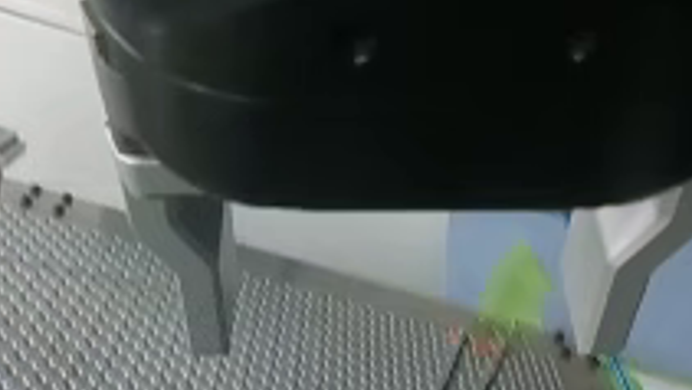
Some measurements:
Operator: What distance is the spot at pixel 549,293 from the camera at?
A) 1.677 meters
B) 1.021 meters
Robot: B)
Operator: Which lies at the greater depth: the spot at pixel 569,371 or the spot at pixel 83,191?
A) the spot at pixel 569,371
B) the spot at pixel 83,191
Robot: B)
Operator: What distance separates the spot at pixel 382,240 from the spot at pixel 83,191?
A) 0.450 meters
B) 0.870 meters
Robot: A)
Operator: Which object has the greater depth, the spot at pixel 250,368 or the spot at pixel 382,240?
A) the spot at pixel 382,240
B) the spot at pixel 250,368
Robot: A)
Operator: Camera-to-spot at pixel 73,136 range?
A) 5.735 meters
B) 0.692 meters
C) 2.834 meters
D) 1.400 meters
Robot: D)
Operator: What's the distance from my viewpoint to the spot at pixel 237,378?
A) 0.494 meters
B) 0.745 meters
Robot: B)
